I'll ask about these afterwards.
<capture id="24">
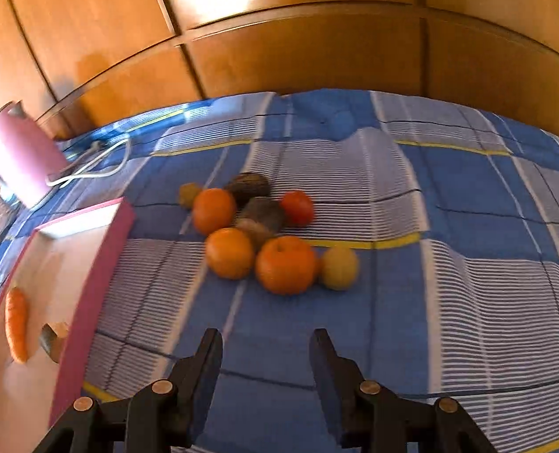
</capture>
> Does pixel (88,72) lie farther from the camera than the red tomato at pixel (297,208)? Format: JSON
{"estimate": true}
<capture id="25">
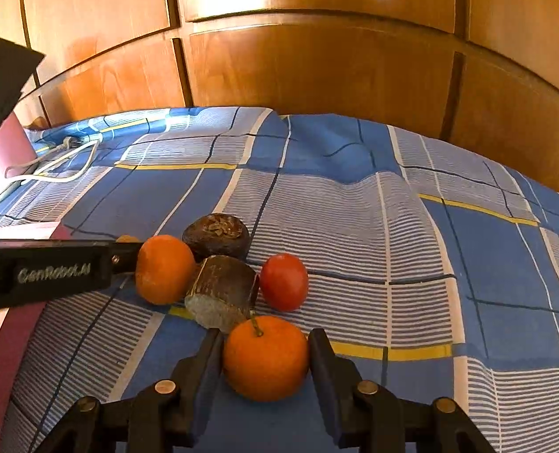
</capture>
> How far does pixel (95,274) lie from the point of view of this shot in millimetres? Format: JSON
{"estimate_mm": 90}
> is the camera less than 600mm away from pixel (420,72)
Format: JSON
{"estimate": true}
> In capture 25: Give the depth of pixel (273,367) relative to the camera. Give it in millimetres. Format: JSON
{"estimate_mm": 94}
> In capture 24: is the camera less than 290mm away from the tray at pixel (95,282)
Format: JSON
{"estimate": true}
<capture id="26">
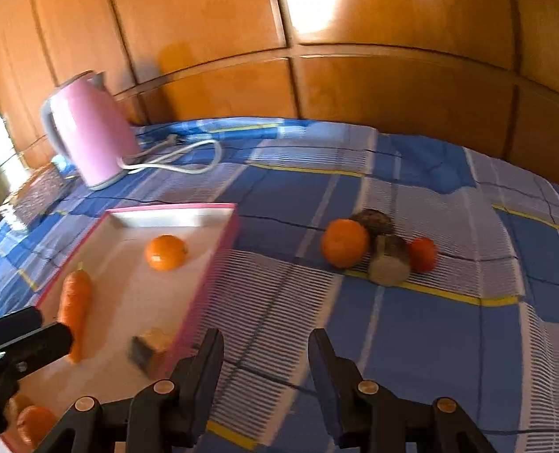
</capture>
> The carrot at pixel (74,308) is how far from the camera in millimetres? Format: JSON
{"estimate_mm": 189}
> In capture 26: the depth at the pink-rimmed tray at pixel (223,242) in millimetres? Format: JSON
{"estimate_mm": 233}
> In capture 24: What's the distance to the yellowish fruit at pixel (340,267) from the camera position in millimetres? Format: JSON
{"estimate_mm": 165}
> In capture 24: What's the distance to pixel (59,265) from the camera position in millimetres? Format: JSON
{"estimate_mm": 243}
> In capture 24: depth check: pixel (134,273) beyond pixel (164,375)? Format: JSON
{"estimate": true}
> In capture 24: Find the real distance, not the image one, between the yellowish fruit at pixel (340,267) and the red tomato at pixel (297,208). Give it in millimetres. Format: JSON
{"estimate_mm": 62}
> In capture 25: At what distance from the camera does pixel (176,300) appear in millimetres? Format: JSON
{"estimate_mm": 139}
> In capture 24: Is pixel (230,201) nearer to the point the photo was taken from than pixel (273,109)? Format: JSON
{"estimate": true}
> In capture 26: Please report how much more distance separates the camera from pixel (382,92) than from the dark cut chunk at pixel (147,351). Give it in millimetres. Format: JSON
{"estimate_mm": 242}
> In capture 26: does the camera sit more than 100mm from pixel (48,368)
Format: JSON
{"estimate": true}
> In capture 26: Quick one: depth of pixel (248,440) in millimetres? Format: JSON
{"estimate_mm": 122}
